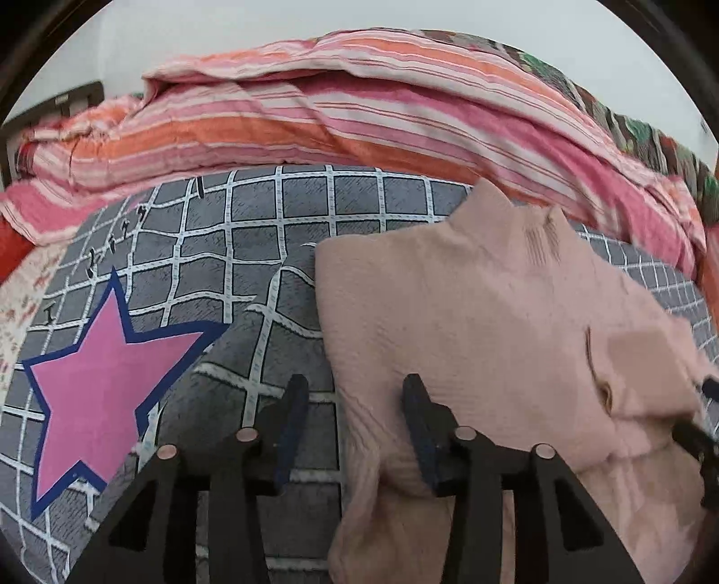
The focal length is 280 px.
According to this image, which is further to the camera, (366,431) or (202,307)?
(202,307)

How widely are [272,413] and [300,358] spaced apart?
0.147ft

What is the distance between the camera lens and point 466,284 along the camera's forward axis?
176 mm

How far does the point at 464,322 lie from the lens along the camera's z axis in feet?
0.498

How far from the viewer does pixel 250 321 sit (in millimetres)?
127

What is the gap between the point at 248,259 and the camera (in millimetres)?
192

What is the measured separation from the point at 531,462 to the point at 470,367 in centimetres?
7.0

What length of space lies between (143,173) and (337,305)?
369mm

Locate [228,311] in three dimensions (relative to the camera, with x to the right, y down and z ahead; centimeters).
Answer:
(-7.6, 0.0, 15.4)

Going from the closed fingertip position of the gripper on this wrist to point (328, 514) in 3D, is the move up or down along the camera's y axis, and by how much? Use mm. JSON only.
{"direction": "down", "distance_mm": 41}

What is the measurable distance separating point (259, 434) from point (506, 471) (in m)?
0.076

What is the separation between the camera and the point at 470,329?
0.149 metres

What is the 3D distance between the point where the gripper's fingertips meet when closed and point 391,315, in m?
0.040

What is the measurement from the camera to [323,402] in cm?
12.0

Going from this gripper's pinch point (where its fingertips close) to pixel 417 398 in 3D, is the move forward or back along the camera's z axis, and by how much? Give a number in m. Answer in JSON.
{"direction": "back", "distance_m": 0.032}

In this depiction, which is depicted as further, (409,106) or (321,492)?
(409,106)

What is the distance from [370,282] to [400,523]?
12.1 centimetres

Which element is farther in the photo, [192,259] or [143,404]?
[192,259]

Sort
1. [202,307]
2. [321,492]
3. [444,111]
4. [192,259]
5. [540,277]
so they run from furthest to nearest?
[444,111] → [540,277] → [192,259] → [202,307] → [321,492]

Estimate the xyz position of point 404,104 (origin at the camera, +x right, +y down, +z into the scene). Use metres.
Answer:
(0.050, -0.212, 0.221)

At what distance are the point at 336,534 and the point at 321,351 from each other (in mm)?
86

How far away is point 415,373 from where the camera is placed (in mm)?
115

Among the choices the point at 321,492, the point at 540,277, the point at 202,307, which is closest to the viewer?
the point at 321,492

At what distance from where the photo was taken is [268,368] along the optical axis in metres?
0.121

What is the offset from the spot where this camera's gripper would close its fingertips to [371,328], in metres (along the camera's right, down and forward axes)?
(0.008, -0.027, 0.004)

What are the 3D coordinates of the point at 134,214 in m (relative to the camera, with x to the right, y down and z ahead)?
(-0.203, -0.090, 0.181)

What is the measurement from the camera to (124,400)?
10.2cm
